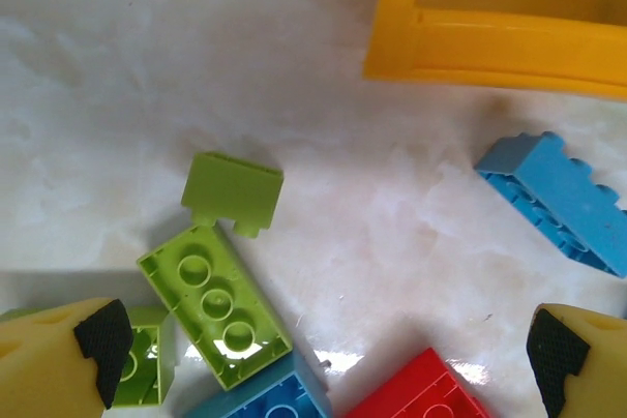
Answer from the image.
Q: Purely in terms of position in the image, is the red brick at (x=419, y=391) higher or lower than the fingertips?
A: lower
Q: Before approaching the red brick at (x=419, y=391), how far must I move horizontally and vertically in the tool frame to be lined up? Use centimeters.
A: 3.7 centimeters to the right, 7.7 centimeters down
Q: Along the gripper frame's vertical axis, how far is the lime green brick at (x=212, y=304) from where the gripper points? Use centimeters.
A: 4.8 centimeters down
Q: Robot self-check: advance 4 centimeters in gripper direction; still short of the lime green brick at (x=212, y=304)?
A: yes
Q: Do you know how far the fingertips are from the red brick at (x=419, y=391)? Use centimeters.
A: 9.3 centimeters
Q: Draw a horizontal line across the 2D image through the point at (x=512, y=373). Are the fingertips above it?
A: yes
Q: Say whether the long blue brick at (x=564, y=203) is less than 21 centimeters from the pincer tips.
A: yes
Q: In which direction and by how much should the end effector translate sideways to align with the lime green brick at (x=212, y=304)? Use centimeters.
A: 4.6 centimeters to the left
